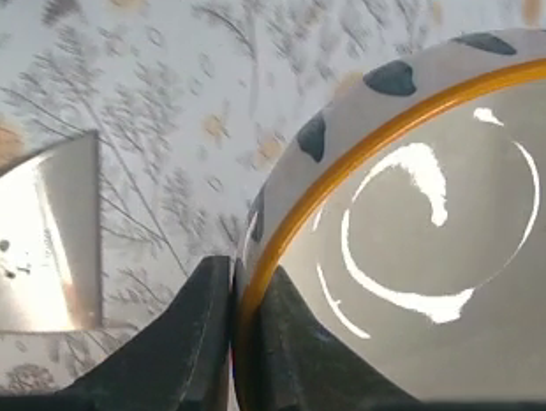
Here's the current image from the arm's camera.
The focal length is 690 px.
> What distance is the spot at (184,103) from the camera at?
Looks like 312 millimetres.
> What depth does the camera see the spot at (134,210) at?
About 308 millimetres.
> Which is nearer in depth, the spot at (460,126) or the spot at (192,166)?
The spot at (460,126), I think.
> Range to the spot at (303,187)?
I'd say 112 millimetres.
